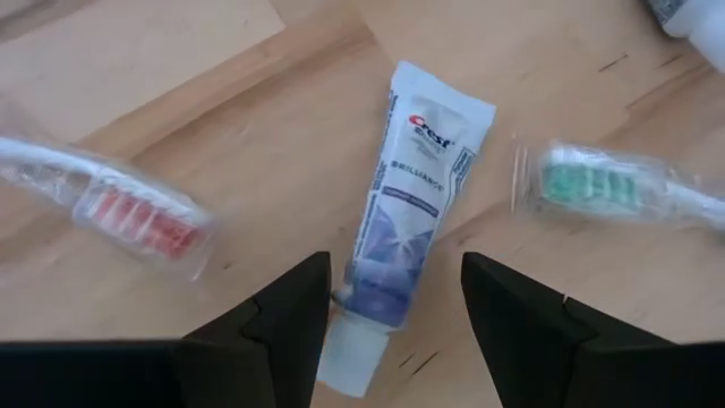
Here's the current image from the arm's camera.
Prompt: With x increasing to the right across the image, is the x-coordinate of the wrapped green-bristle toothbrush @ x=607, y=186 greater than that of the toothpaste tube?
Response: yes

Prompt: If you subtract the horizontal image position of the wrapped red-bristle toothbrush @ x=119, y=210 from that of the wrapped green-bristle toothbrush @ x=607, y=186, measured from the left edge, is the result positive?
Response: yes

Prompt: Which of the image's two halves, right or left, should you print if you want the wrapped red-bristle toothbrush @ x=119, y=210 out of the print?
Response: right

